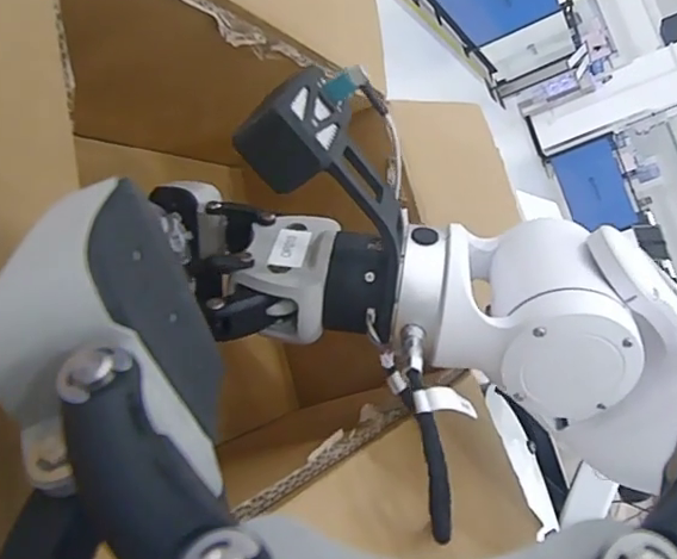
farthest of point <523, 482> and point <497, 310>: point <523, 482>
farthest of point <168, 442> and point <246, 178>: point <246, 178>
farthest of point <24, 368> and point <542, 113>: point <542, 113>
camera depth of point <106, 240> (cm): 9.9
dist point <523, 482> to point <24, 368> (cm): 207.0
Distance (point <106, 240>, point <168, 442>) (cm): 3.5
